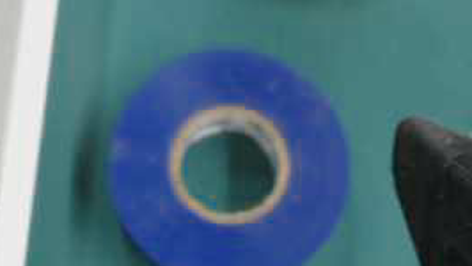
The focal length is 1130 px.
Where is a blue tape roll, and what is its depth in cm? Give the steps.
Position in the image: (213, 91)
Edges: (110, 170), (346, 170)
Size in the image = 346 - 110 = 236 px
Actual size ~ 7.2 cm
Depth = focal length * actual size / size in the image = 1130 * 7.2 / 236 = 34.5 cm
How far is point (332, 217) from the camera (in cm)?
34.2
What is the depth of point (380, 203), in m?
0.362
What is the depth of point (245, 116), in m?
0.350
